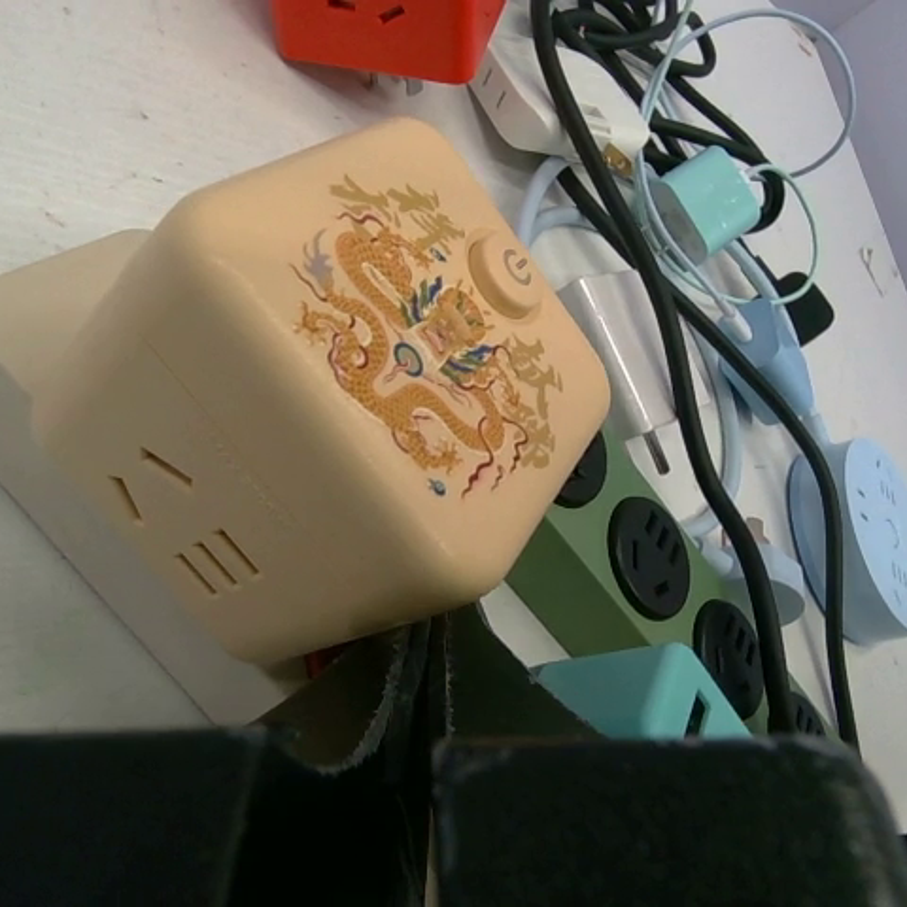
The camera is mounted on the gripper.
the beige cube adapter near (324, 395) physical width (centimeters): 5.6
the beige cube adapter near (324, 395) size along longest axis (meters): 0.099
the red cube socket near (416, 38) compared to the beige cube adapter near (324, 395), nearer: beige cube adapter
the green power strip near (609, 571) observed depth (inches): 8.0
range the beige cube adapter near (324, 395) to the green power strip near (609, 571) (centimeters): 13.9
